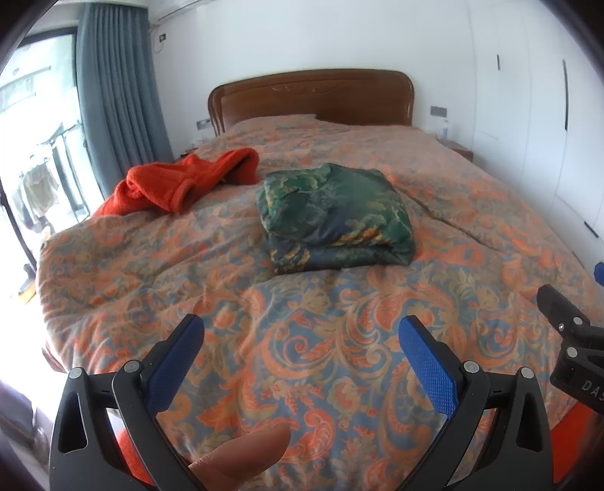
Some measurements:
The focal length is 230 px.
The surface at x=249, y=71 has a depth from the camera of 1.506 metres.
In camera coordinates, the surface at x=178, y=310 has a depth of 0.343 metres.
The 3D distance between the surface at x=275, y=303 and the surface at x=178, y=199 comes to 0.464 metres.
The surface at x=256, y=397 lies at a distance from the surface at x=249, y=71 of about 2.132 metres.
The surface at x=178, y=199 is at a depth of 0.603 metres.
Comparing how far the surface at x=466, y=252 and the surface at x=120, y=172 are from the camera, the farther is the surface at x=120, y=172.
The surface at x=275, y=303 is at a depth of 0.350 metres.
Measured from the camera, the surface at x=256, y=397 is 0.233 metres away.
